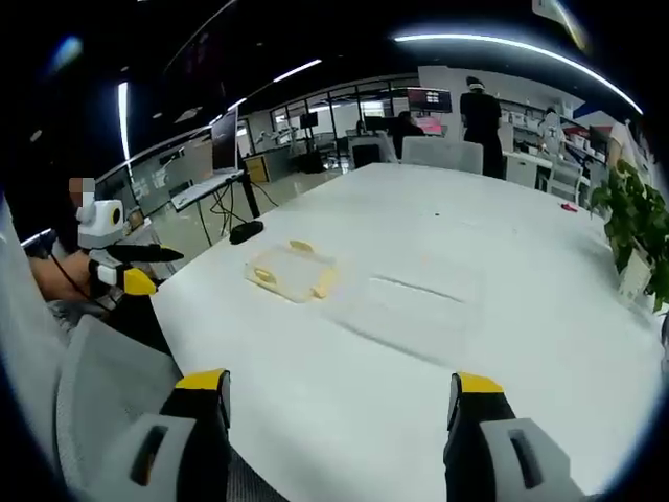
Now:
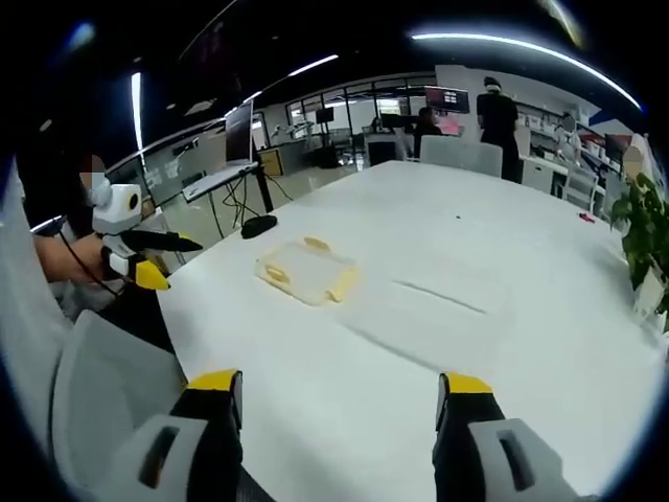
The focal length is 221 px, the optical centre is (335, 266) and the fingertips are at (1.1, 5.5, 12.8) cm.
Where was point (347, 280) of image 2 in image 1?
[330, 278]
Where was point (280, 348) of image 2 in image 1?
[269, 344]
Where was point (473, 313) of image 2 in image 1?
[452, 303]
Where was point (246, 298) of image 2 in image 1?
[235, 300]
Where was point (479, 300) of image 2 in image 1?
[458, 291]
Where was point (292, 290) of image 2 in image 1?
[278, 289]
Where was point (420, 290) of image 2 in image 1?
[401, 284]
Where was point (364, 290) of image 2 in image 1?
[346, 286]
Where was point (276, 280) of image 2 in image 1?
[263, 281]
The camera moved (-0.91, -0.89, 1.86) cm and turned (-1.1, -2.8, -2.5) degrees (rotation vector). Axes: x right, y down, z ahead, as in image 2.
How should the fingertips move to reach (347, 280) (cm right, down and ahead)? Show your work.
Match in image 1: (330, 278)
Lens distortion: small
With the camera's turn undone = (330, 278) rotated by (1.1, 2.8, 2.5) degrees = (340, 274)
Disparity in x = 340 − 347 = -7 px, too small to triangulate
Depth by eye ≈ 33.9 cm
Right of the camera = (x − centre x) × depth / focal length = (347 − 335) × 33.9 / 221 = 1.8 cm
Down from the camera = (y − centre y) × depth / focal length = (280 − 266) × 33.9 / 221 = 2.1 cm
From the fingertips = (right, down, depth) − fingertips = (1.8, 2.1, 33.9) − (1.1, 5.5, 12.8) = (0.7, -3.4, 21.1) cm
Between the fingers? no
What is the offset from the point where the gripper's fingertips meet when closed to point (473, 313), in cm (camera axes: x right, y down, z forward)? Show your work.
Match in image 1: (452, 303)
Lens distortion: too large to triangulate
Depth by eye ≈ 24.7 cm
Right of the camera ≈ 18.2 cm
Down from the camera ≈ 6.2 cm
From the fingertips = (right, down, depth) − fingertips = (18.2, 6.2, 24.7) − (1.1, 5.5, 12.8) = (17.1, 0.7, 11.9) cm
Between the fingers? no
